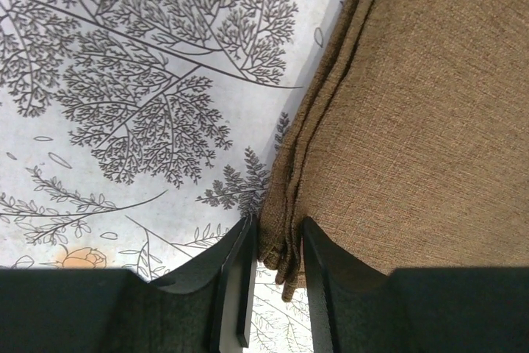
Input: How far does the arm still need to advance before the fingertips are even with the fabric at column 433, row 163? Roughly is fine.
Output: 2 cm.
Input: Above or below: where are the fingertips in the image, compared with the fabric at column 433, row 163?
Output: Below.
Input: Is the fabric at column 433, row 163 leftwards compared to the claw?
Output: No.
